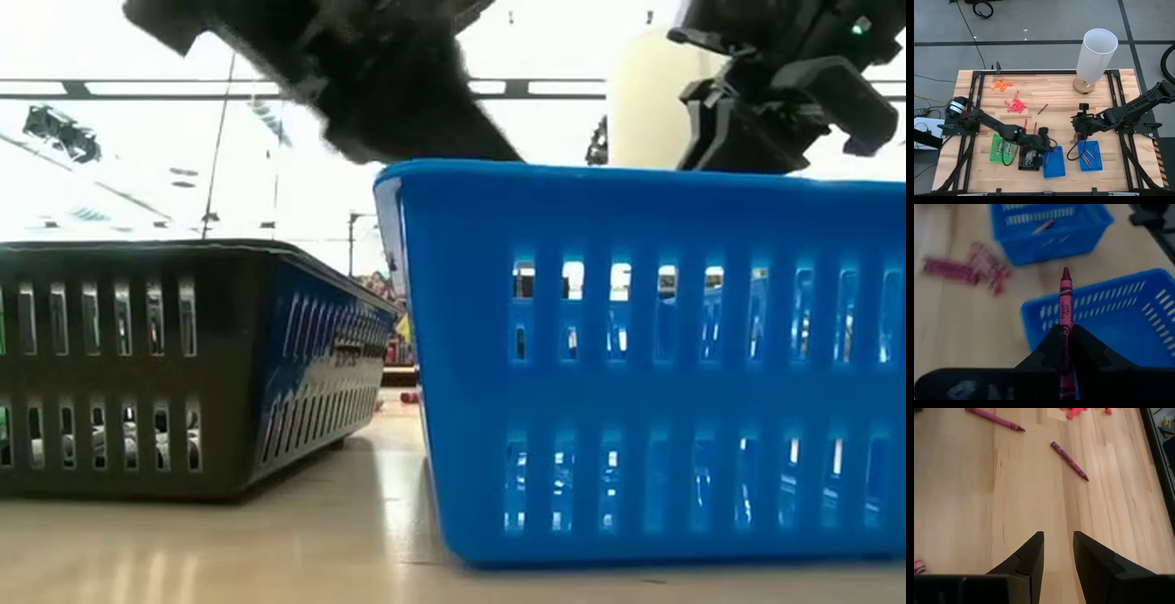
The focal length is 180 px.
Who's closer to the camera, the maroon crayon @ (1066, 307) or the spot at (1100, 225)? the maroon crayon @ (1066, 307)
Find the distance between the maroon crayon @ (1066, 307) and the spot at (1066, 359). roughly 3.0 cm
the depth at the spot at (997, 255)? roughly 27.3 cm
